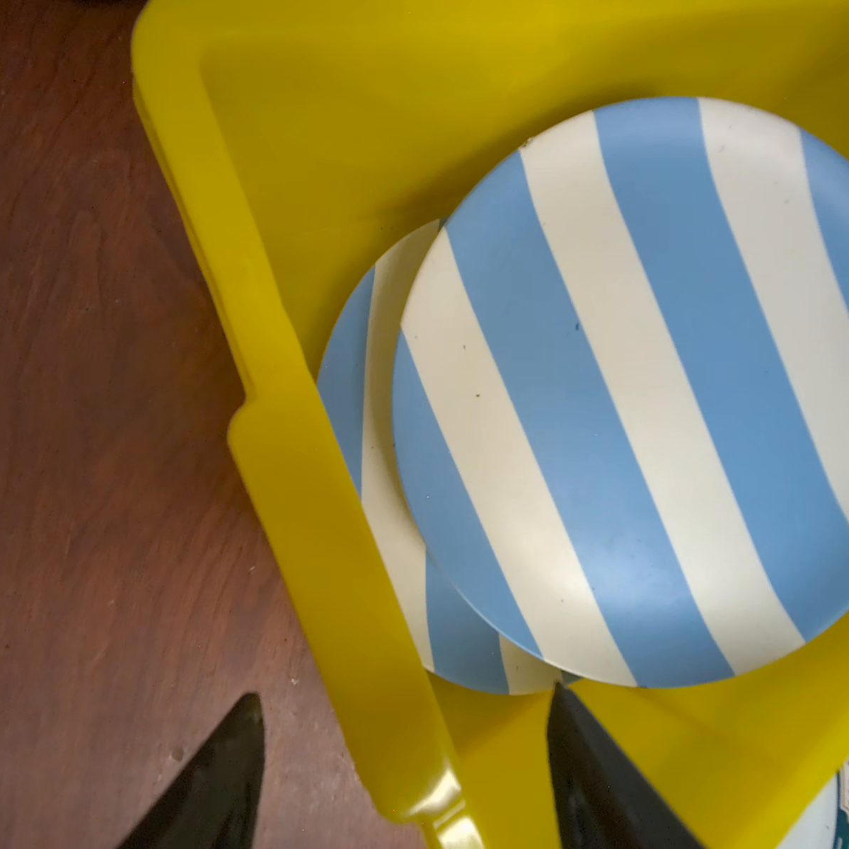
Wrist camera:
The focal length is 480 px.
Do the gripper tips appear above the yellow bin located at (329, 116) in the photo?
No.
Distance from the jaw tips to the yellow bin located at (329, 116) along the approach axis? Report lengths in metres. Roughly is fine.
0.10 metres.
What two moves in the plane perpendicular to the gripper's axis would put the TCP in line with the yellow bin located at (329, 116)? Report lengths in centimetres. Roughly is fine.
Shift 2 centimetres left and 10 centimetres up.
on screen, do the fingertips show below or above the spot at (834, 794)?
The fingertips appear above the spot at (834, 794) in the camera image.
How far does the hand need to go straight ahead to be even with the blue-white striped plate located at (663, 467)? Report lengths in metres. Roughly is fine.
Around 0.09 metres forward.
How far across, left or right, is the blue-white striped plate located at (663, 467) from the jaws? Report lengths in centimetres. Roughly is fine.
9 centimetres right, more or less.
